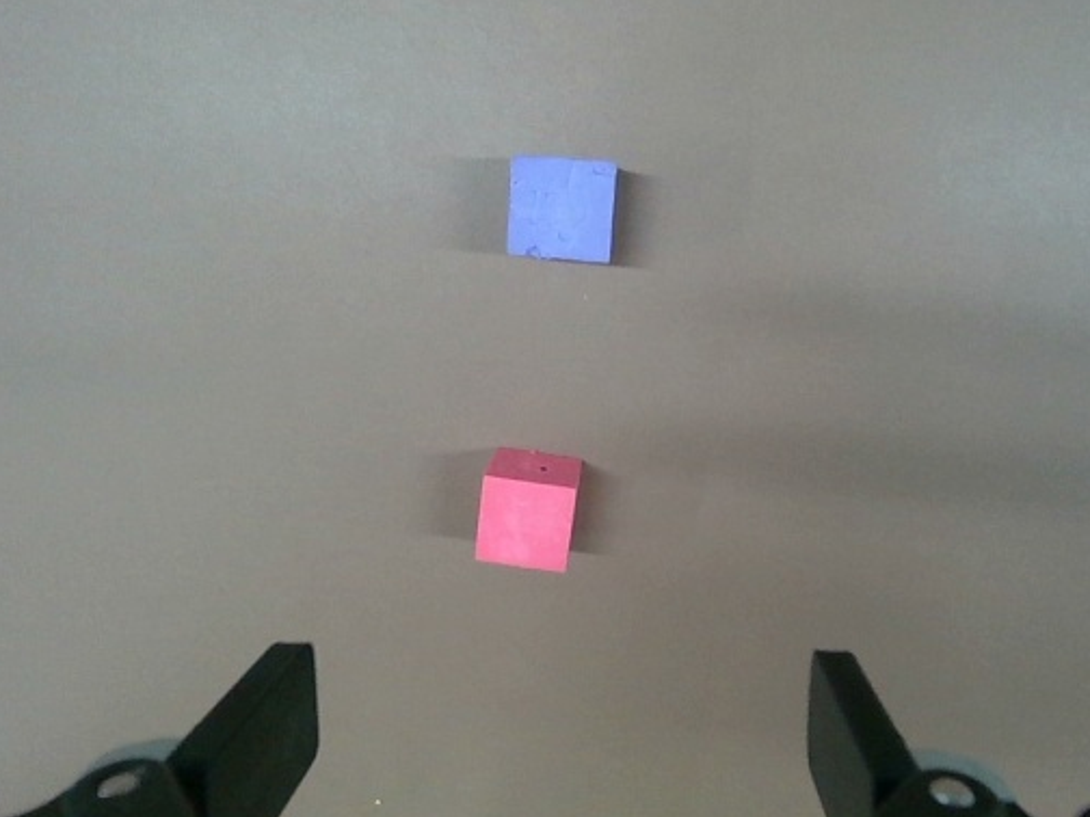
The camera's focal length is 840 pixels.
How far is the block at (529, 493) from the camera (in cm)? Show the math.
True size ≈ 7.8 cm
Opposite edges: (518, 564), (536, 451)
Size in the image = √((536 - 518)² + (564 - 451)²) = 114 px
Distance from the camera = focal length × true size / size in the image = 840 × 7.8 / 114 = 57.5 cm
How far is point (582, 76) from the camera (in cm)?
53.6
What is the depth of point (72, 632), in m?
0.625
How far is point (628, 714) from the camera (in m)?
0.638
